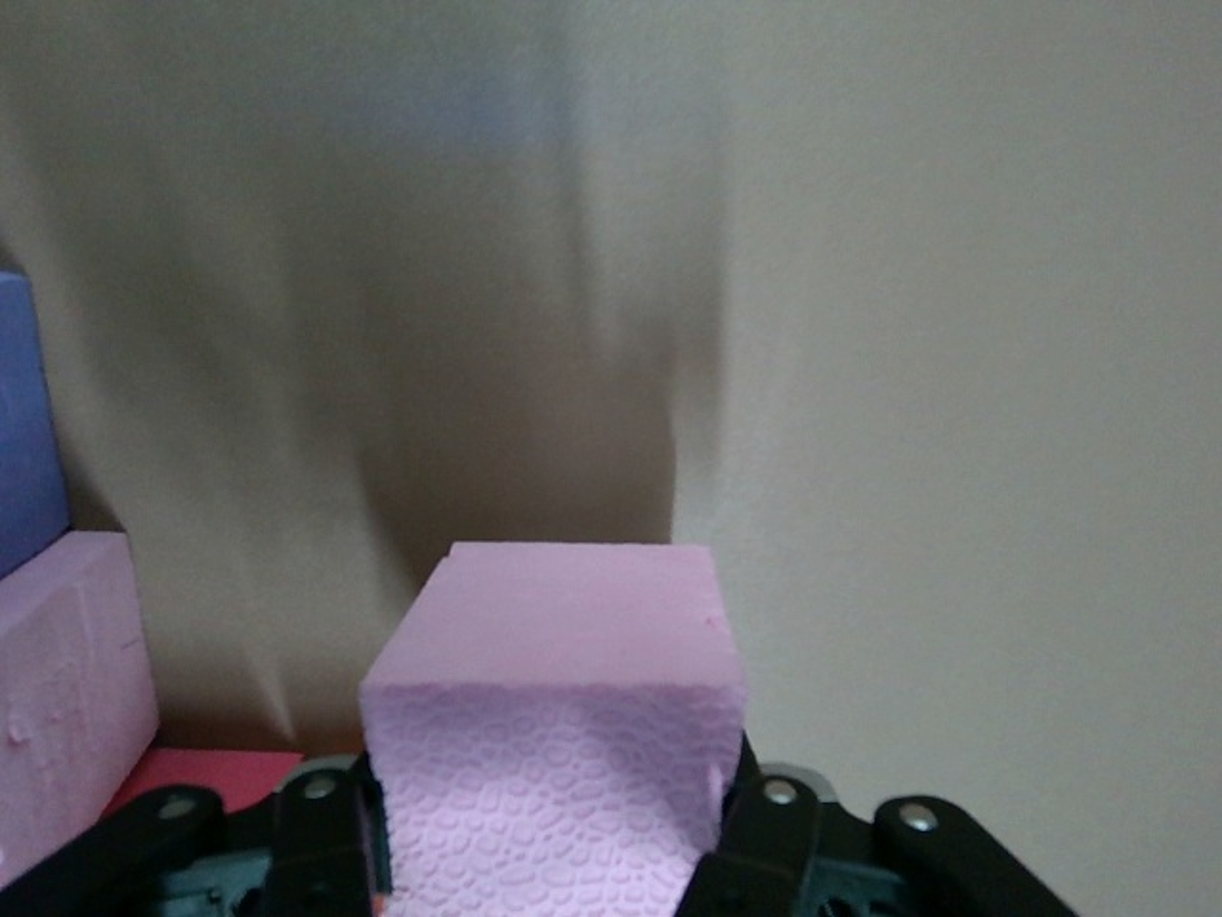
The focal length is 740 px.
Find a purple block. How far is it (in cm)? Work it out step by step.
Position in the image: (31, 478)
Endpoints: (34, 308), (34, 554)
Size in the image = 554 − 308 = 246 px
Physical size ≈ 5.4 cm
Depth = focal length × physical size ÷ size in the image = 740 × 5.4 ÷ 246 = 16.2 cm
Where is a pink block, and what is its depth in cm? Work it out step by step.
Position in the image: (554, 702)
Endpoints: (365, 730), (741, 730)
Size in the image = 741 − 365 = 376 px
Physical size ≈ 5.9 cm
Depth = focal length × physical size ÷ size in the image = 740 × 5.9 ÷ 376 = 11.6 cm
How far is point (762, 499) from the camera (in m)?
0.20
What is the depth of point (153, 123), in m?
0.15
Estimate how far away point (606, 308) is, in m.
0.17
